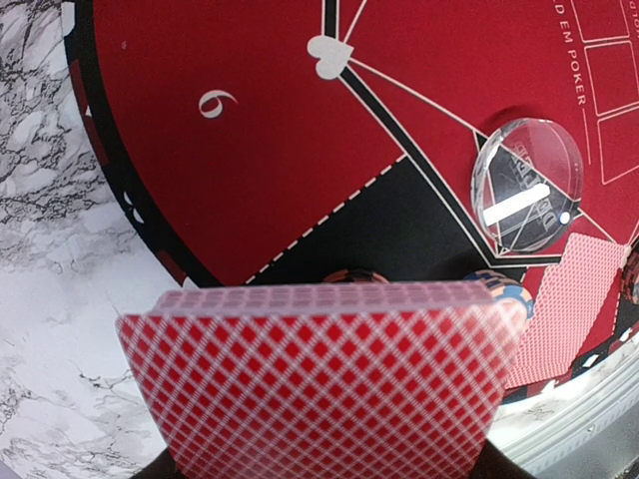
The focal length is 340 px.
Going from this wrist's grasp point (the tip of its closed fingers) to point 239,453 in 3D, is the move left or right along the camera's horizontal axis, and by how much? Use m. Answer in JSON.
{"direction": "left", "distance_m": 0.017}

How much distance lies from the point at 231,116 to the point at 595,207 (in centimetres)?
18.3

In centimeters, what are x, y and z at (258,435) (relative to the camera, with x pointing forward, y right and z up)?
(5.2, -1.2, -3.3)

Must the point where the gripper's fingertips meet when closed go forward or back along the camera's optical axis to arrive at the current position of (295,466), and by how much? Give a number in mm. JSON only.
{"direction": "back", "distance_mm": 38}

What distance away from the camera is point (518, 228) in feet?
0.44

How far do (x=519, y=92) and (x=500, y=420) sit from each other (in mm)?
216

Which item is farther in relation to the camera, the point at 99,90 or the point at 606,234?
the point at 606,234

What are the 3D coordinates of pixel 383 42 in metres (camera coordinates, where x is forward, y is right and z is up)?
(0.105, 0.021, 0.073)

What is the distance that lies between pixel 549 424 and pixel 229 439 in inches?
11.85

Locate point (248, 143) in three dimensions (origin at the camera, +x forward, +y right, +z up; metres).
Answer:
(0.114, -0.028, 0.037)

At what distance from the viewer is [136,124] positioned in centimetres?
10.6

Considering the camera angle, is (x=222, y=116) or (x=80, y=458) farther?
(x=80, y=458)

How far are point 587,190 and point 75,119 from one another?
23.8 cm

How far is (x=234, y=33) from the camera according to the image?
0.322 ft

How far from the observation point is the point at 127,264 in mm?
128

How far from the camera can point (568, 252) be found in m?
0.15

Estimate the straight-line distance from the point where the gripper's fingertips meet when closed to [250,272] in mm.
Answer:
66

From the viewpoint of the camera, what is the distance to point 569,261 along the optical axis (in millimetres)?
151

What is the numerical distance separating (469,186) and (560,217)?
5.2cm

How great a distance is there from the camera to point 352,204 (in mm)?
127

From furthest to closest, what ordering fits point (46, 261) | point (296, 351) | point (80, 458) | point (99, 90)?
1. point (80, 458)
2. point (46, 261)
3. point (99, 90)
4. point (296, 351)

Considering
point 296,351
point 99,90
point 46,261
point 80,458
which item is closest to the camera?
point 296,351

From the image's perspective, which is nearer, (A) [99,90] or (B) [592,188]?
(A) [99,90]

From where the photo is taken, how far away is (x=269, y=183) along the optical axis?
12.0cm

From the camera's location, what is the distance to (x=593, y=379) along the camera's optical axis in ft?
0.68

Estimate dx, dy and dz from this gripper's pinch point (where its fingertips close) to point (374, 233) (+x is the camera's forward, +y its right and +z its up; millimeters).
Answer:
(39, 18, 58)

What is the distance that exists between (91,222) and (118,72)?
62 mm
